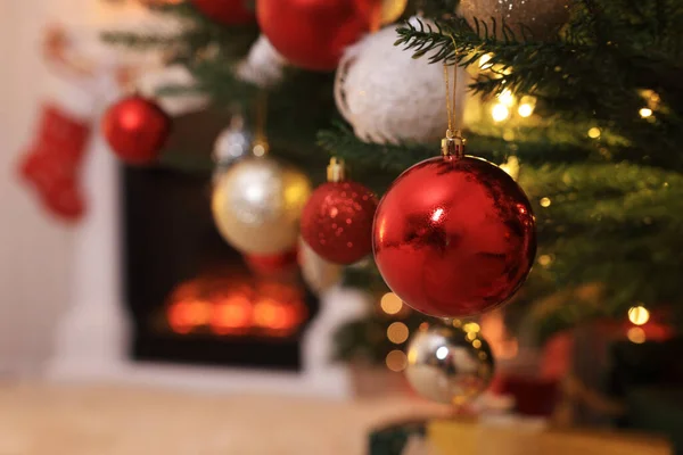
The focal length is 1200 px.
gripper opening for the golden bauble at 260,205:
72 mm
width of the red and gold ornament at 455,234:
83 mm
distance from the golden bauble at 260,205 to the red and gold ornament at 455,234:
293 mm
